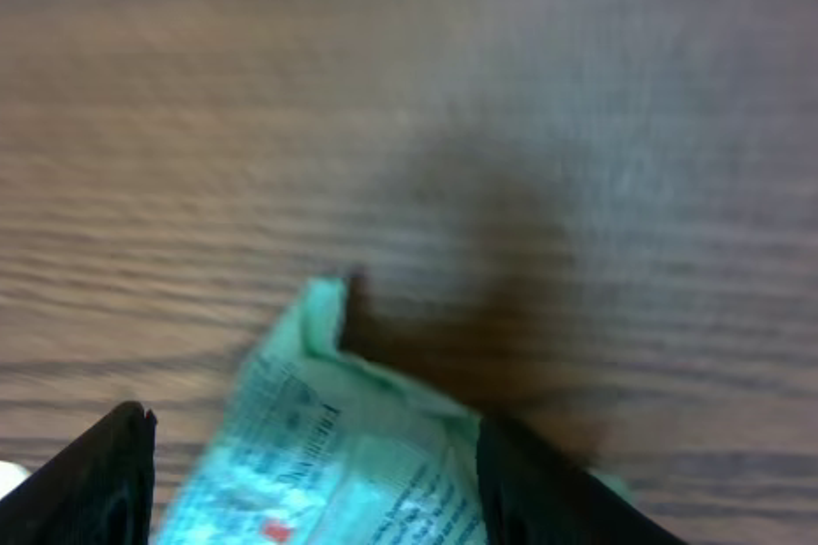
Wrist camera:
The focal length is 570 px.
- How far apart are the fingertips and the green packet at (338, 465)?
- 1.1 cm.
